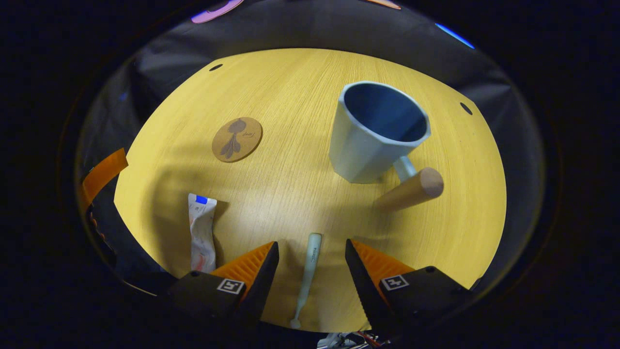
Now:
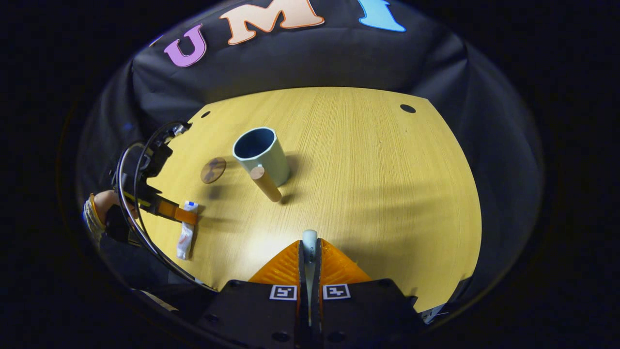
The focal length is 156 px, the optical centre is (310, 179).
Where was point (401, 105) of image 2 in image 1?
[460, 104]
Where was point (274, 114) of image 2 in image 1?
[331, 72]
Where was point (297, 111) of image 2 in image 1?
[364, 76]
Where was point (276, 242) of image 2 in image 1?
hidden
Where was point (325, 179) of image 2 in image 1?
hidden
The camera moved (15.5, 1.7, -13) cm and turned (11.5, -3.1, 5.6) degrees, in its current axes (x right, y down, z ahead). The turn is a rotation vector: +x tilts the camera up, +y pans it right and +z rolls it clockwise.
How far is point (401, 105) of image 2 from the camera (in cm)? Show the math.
Same point in image 1: (460, 104)
Lens distortion: too large to triangulate
Depth ~ 39.8 cm
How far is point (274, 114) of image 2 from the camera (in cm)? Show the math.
Same point in image 1: (331, 72)
Lens distortion: too large to triangulate
Depth ~ 45.3 cm
